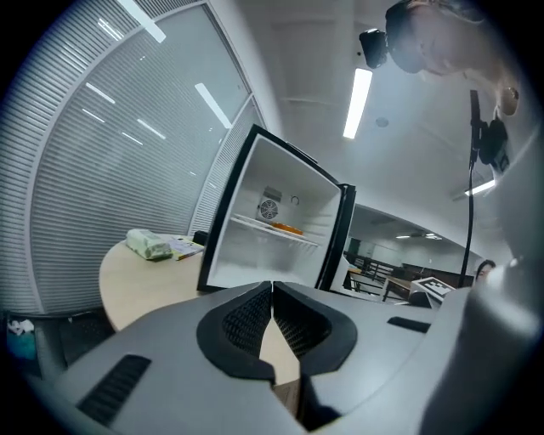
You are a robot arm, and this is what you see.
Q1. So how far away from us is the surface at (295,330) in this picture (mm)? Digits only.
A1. 75

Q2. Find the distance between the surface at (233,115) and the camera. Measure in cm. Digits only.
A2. 109.9

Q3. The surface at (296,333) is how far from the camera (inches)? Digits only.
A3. 2.9

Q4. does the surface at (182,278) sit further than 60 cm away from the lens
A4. No.

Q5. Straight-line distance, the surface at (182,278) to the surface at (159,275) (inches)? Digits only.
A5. 2.8

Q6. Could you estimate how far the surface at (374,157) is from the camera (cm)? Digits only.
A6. 246.5

